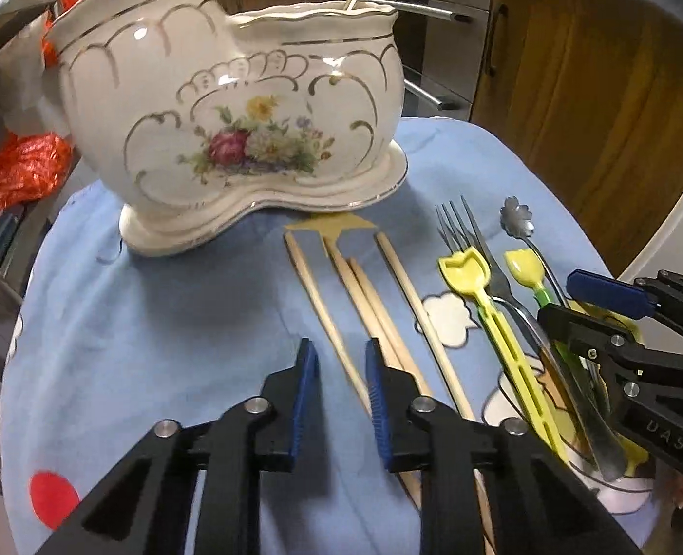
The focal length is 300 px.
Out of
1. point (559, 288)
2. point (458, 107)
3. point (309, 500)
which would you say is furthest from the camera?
point (458, 107)

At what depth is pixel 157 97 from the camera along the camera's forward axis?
80 millimetres

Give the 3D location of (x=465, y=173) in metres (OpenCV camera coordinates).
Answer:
(0.093, -0.078, 0.202)

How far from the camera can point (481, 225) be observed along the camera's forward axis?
17.1 cm

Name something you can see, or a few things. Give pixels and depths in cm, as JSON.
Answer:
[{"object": "white floral ceramic holder", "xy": [243, 118], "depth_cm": 10.7}, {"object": "blue cartoon cloth", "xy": [145, 323], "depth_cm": 13.0}]

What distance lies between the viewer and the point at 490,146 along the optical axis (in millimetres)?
229

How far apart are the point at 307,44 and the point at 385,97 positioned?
4.3 cm

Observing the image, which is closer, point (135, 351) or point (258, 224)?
point (135, 351)

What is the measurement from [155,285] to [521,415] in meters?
0.20

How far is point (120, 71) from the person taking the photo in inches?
2.56

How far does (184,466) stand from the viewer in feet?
0.18

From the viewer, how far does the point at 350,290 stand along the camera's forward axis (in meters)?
0.14

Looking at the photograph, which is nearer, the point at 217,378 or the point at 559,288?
the point at 217,378

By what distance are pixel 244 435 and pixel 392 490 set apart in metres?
0.07

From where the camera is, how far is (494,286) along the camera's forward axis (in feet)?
0.48

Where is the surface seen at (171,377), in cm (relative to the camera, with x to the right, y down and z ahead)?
(-7.7, 4.6, 11.5)

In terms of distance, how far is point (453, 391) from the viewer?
0.11 meters

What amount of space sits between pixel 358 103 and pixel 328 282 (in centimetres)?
8.5
